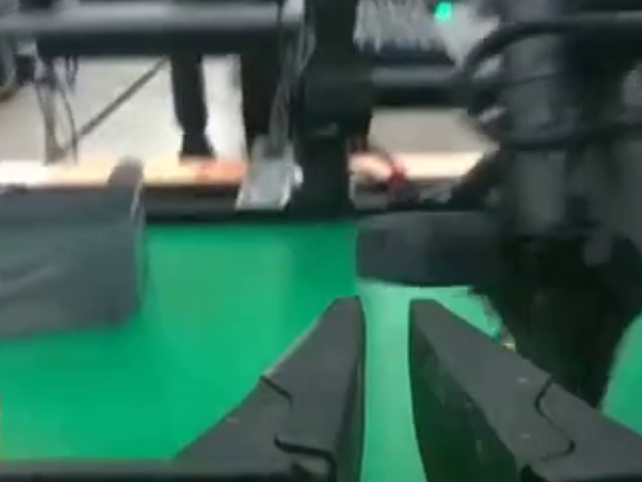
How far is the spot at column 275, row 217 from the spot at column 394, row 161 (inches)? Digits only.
5.8
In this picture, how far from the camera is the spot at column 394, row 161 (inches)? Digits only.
27.3
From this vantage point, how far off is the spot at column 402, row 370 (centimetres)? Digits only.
43.6
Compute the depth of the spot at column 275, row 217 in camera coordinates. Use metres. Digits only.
0.639
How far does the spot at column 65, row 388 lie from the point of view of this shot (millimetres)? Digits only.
431
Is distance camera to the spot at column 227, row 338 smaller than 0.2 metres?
No
